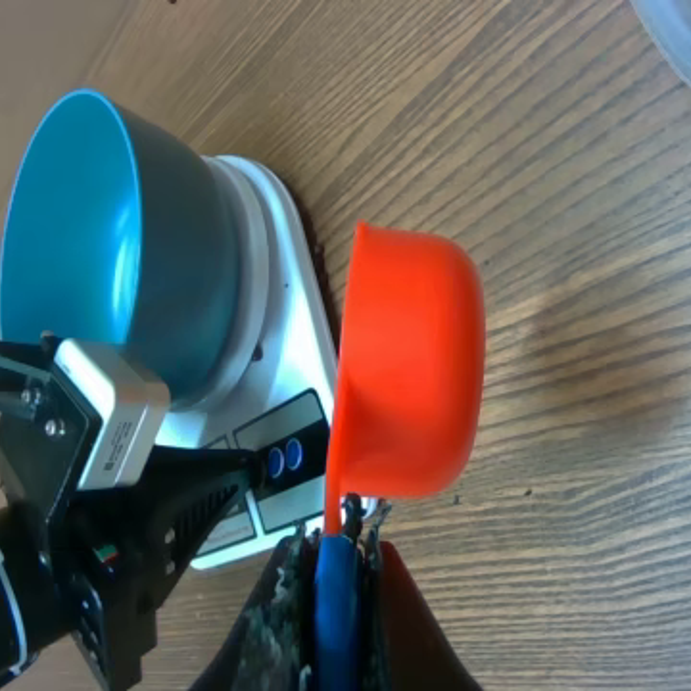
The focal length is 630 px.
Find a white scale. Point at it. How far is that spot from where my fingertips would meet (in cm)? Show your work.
Where the fingertips would meet: pixel (354, 571), depth ≈ 9.5 cm
White scale: pixel (265, 409), depth ≈ 31.4 cm
Ahead = object depth − fingertip depth = 31.4 − 9.5 = 21.9 cm
Right of the fingertips ≈ -4.5 cm
Down from the fingertips ≈ -0.1 cm
Total distance = √(ahead² + right² + down²) = √(21.9² + (-4.5)² + (-0.1)²) = 22.4 cm
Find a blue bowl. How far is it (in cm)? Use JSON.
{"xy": [119, 238], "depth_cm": 37.3}
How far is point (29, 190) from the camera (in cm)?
34.5
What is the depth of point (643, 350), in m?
0.212
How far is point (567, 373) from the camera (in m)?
0.230
